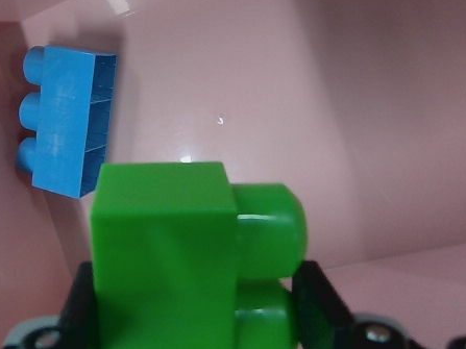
the blue three-stud block at (68,121) longest dimension	9.4 centimeters
the green block at (170,257)/the blue three-stud block at (68,121) closer to camera	the green block
real distance the blue three-stud block at (68,121) to the green block at (170,257)	19.3 centimeters
